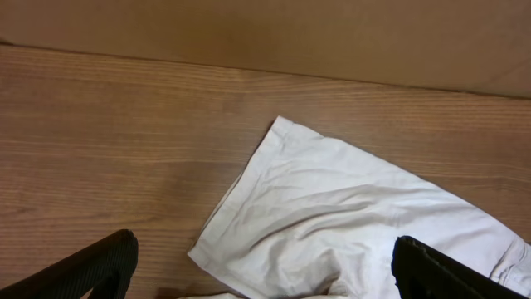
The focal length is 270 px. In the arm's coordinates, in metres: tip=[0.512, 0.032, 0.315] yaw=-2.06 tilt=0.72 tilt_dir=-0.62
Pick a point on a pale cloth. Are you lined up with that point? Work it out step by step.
Pale cloth: pixel (319, 206)
Spot straight below the gripper: (241, 227)
Offset right in the image: about 0.122 m
Offset up in the image: about 0.033 m
Image right, in the arm's axes = (cos(yaw), sin(yaw)) = (cos(-2.06), sin(-2.06)) = (-0.470, -0.883)
Image up, in the arm's axes = (-sin(yaw), cos(yaw)) = (0.883, -0.470)
Move = offset right * image right + offset up * image up = 0.122 * (-0.470, -0.883) + 0.033 * (0.883, -0.470) = (-0.028, -0.123) m
Goal = tip + move = (0.512, 0.032) + (-0.028, -0.123) = (0.484, -0.091) m
Length of the move = sqrt((-0.028)^2 + (-0.123)^2) = 0.126 m
Lined up (within 0.02 m)? 0.126 >= 0.02, so no
